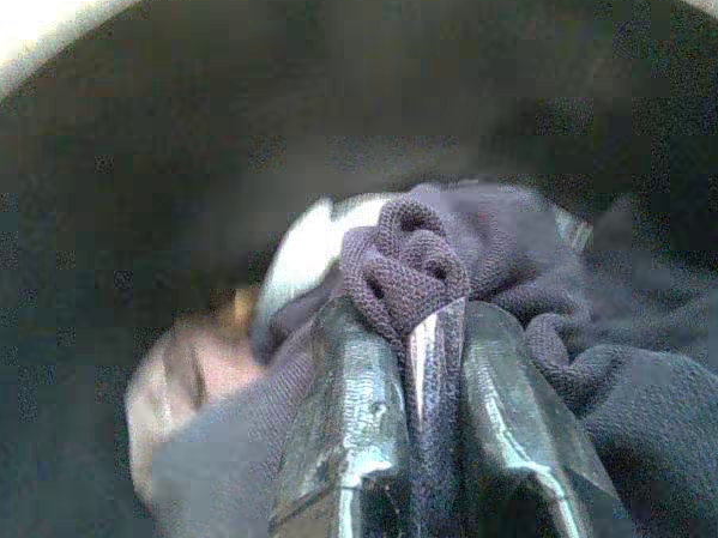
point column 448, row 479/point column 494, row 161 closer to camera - Point column 448, row 479
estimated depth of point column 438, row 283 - 7.4 cm
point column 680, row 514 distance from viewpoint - 6.9 cm
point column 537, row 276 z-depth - 11.8 cm
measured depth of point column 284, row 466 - 6.2 cm
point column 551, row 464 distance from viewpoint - 5.5 cm
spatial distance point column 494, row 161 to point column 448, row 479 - 24.5 cm
